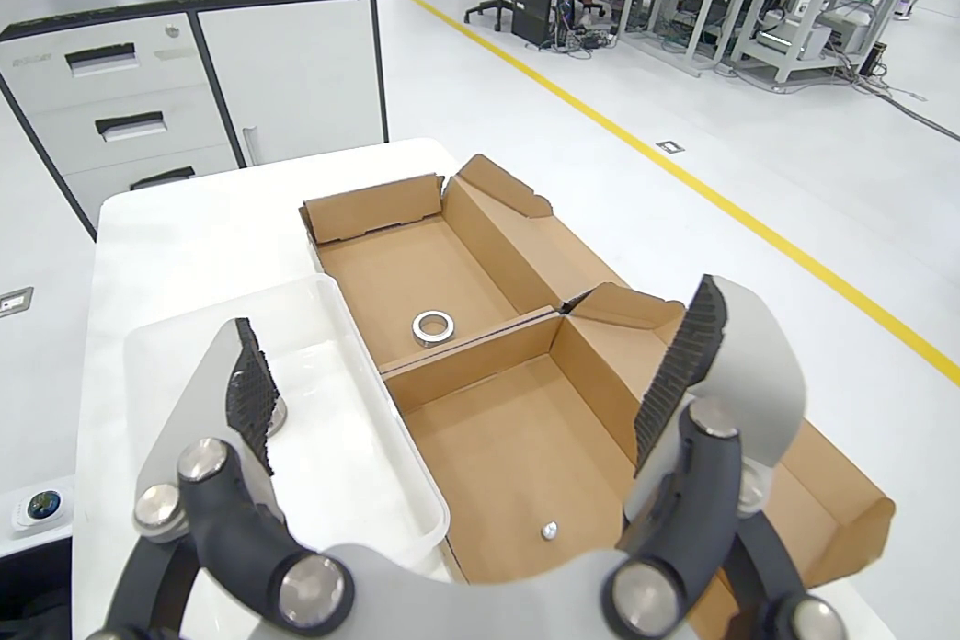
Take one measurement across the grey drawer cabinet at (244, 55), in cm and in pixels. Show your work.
Physical span ≈ 76.8 cm
Endpoints: (19, 123), (376, 16)
Apparent span = sqrt((376 - 19)^2 + (123 - 16)^2) = 373 px
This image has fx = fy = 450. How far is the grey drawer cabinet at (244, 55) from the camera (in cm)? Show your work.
Distance = focal length * physical span / apparent span = 450 * 76.8 / 373 = 92.7 cm
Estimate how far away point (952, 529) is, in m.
1.057
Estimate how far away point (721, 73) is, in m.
3.291
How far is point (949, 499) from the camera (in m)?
1.110
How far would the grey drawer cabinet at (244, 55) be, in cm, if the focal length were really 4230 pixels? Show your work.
Distance = focal length * physical span / apparent span = 4230 * 76.8 / 373 = 870.9 cm
